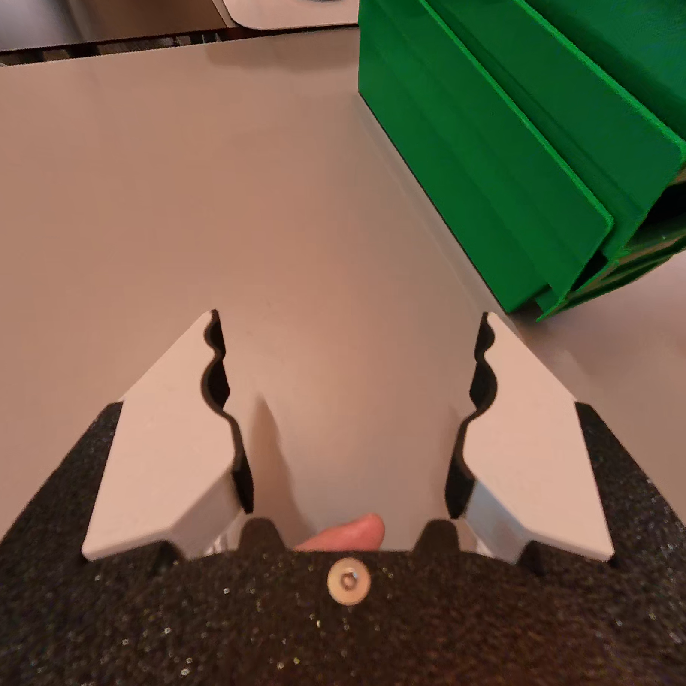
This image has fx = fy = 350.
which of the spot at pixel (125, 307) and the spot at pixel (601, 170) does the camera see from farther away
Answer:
The spot at pixel (125, 307)
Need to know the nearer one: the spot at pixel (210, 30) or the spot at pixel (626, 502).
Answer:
The spot at pixel (626, 502)
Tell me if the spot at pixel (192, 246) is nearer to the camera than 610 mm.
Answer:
Yes
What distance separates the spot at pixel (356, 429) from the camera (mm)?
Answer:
208 mm
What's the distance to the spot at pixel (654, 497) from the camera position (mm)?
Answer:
64 mm
